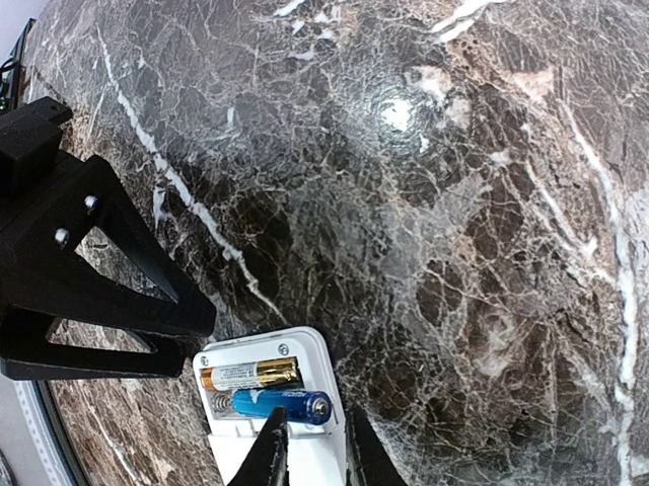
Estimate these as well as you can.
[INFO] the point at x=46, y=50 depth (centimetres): 26.9
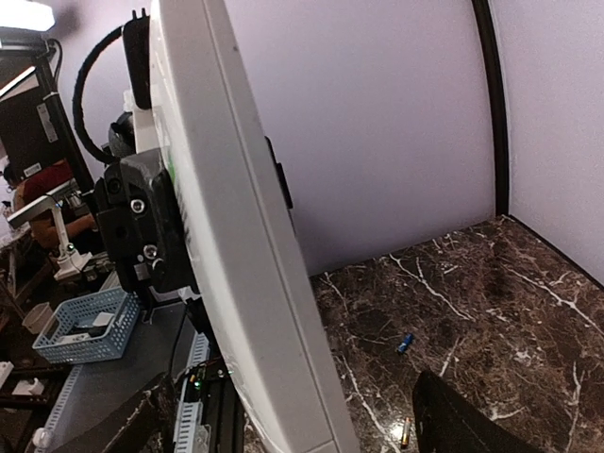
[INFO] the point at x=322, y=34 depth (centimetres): 58.2
